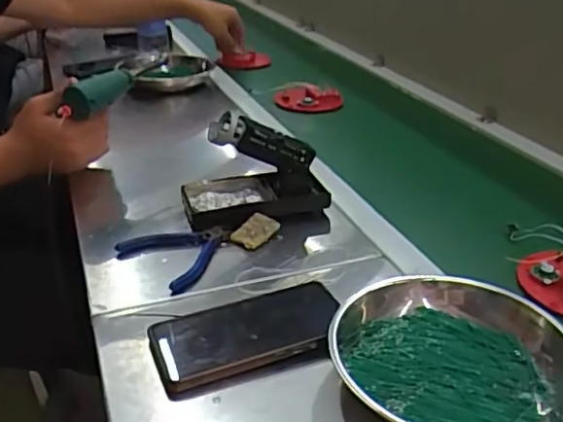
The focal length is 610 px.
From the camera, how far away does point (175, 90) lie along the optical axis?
120.7 centimetres

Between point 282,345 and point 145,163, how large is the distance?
888 mm

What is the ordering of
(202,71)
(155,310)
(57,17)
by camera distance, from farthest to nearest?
(57,17)
(202,71)
(155,310)

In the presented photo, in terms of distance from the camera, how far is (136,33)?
60.60 inches

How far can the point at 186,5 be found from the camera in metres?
1.32

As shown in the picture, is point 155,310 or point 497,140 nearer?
point 155,310

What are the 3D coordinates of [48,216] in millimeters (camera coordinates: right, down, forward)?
(-321, 7, 839)

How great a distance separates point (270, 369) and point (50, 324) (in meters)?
0.47

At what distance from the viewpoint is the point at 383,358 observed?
0.48 metres

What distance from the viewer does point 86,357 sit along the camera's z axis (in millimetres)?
864

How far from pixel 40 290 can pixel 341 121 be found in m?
0.59

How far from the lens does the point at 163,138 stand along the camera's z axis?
1271 mm

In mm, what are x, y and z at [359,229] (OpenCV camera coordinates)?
(94, 23, 731)

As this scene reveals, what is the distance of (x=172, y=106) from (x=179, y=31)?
364 millimetres

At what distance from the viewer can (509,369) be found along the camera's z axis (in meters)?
0.48

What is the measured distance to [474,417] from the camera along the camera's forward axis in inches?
16.87

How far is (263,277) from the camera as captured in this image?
2.006ft

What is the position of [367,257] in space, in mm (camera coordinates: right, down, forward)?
(94, 51, 665)

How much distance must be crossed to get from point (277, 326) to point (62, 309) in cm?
44.2

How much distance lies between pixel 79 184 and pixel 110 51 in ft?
2.88

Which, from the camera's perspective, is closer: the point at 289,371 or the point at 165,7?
the point at 289,371

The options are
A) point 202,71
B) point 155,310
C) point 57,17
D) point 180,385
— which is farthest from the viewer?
point 57,17

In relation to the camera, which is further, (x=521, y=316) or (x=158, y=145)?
(x=158, y=145)
